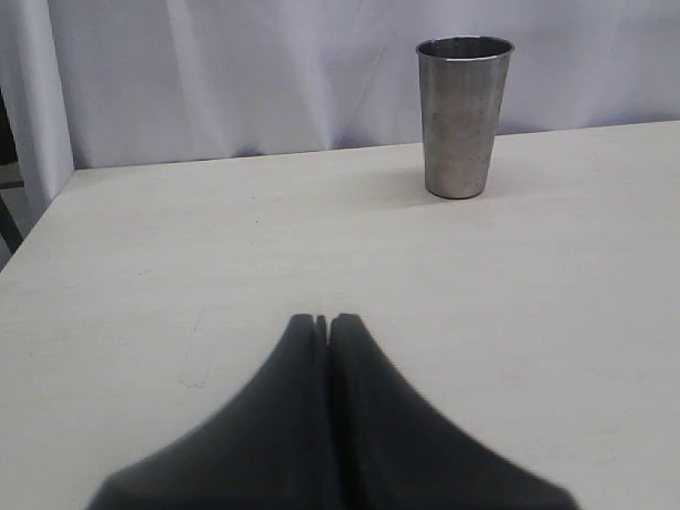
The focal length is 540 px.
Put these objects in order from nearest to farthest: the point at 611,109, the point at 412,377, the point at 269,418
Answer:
the point at 269,418
the point at 412,377
the point at 611,109

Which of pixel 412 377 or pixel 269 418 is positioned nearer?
pixel 269 418

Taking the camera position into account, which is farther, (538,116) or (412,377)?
(538,116)

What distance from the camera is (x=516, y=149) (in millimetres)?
641

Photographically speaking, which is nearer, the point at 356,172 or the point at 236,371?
the point at 236,371

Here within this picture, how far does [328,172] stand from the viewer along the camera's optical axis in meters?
0.62

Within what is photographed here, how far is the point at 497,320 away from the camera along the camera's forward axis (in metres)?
0.40

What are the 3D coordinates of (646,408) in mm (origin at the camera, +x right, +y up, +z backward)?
(180, -90, -330)

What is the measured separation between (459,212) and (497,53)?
0.503ft

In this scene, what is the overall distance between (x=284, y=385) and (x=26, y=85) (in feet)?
1.95

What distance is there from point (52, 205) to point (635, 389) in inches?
22.14

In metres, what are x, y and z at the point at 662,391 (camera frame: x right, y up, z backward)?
(0.195, -0.082, -0.339)

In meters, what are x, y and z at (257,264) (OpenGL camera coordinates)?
(-0.071, -0.008, -0.474)

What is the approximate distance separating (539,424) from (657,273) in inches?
7.47

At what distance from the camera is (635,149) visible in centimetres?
62.1

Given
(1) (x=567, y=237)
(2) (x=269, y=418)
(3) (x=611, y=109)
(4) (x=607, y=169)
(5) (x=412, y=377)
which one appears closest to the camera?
(2) (x=269, y=418)

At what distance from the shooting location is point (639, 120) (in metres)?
0.71

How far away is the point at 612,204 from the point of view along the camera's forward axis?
1.714 feet

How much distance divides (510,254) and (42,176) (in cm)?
50.1

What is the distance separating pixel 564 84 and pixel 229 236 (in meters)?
0.45

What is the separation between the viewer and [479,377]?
356 millimetres

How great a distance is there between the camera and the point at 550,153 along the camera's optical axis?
2.054 ft

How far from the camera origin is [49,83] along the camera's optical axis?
0.57m
